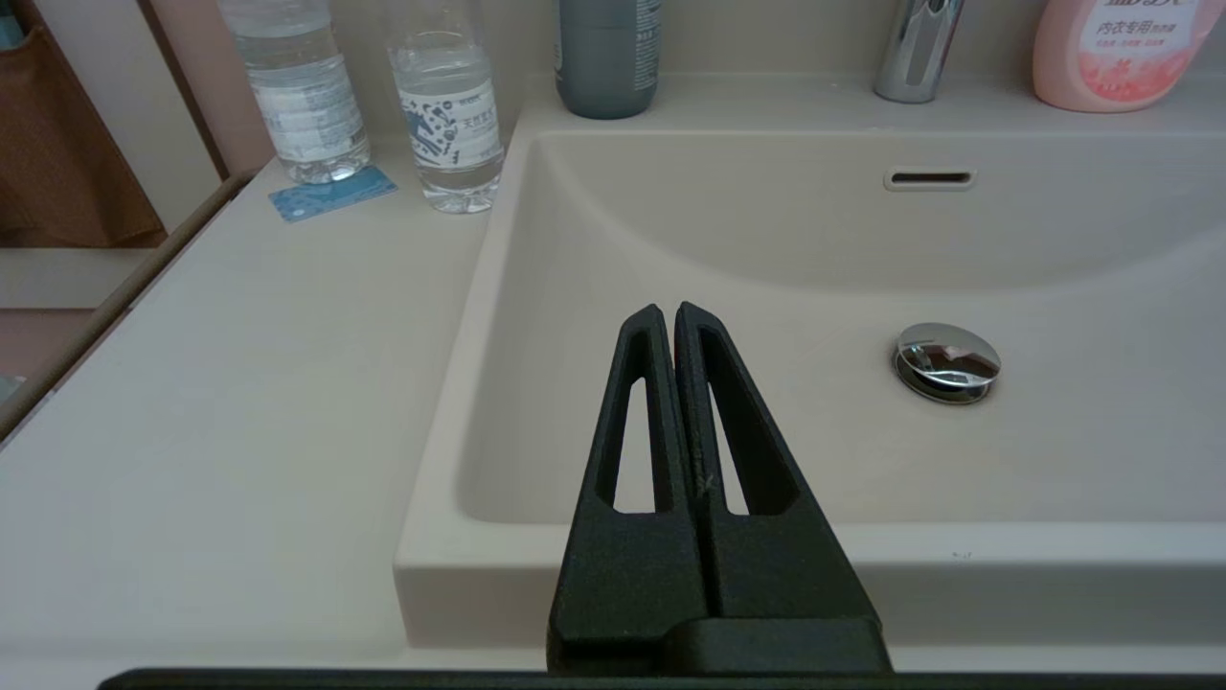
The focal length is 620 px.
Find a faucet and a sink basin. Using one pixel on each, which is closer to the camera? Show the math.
Faucet: pixel (917, 82), depth ≈ 45.3 cm
Sink basin: pixel (1023, 506), depth ≈ 33.9 cm
Depths: 33.9 < 45.3
Closer: sink basin
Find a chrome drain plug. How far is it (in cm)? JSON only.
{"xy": [946, 362], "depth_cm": 40.9}
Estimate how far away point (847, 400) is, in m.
0.401
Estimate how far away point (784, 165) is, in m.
0.438
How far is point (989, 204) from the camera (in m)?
0.447
